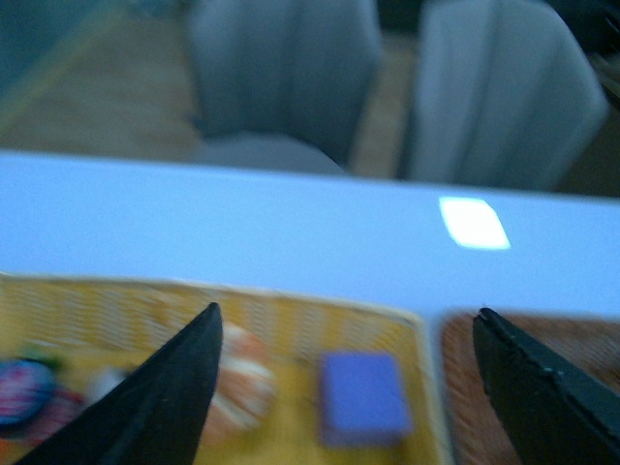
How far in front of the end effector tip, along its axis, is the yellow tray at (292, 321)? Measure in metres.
0.190 m
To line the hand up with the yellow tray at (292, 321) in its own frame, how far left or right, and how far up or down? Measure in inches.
left: 1.0 in and down: 6.8 in
